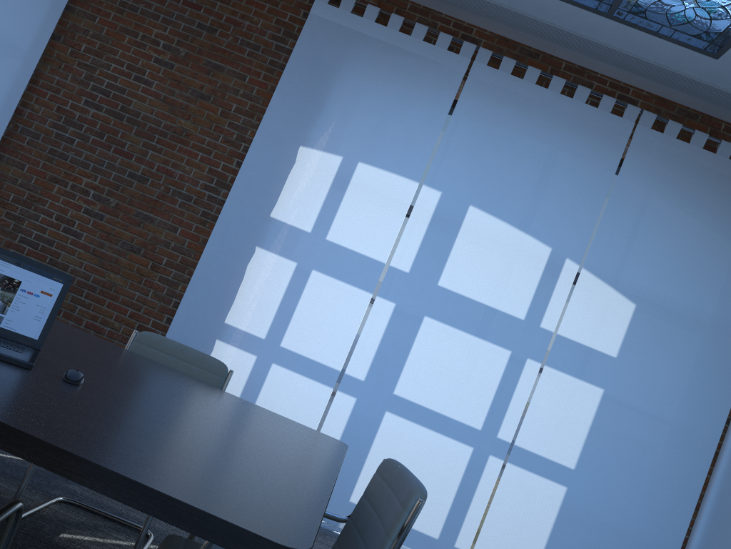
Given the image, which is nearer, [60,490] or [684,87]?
[60,490]

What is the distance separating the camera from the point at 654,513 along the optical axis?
14.9 feet

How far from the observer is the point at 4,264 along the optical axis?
2054 millimetres

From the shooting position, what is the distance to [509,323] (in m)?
4.69

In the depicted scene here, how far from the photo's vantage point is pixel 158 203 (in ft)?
16.1

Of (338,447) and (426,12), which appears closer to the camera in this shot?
(338,447)

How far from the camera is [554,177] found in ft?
15.7

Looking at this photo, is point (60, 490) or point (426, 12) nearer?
point (60, 490)

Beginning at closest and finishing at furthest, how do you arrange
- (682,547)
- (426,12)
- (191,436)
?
(191,436), (682,547), (426,12)

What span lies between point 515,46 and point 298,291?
259 centimetres

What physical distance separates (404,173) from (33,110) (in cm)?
297

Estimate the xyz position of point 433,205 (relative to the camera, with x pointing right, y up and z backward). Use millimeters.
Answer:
(516, 712, -4787)

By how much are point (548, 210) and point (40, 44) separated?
4.16 metres

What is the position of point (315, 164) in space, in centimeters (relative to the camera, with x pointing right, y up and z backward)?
(-38, 104, -484)

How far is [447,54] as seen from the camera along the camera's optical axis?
16.1 ft

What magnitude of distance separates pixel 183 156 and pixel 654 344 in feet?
12.6

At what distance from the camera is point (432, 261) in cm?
474

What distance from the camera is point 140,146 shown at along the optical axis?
496 cm

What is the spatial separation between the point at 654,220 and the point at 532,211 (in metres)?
0.91

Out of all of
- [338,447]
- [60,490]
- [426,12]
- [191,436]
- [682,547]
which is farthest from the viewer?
[426,12]

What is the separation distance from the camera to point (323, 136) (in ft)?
15.9

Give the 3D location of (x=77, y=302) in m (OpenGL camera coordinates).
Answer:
(-2.20, -0.02, -4.84)

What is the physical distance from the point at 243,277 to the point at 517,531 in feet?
8.93
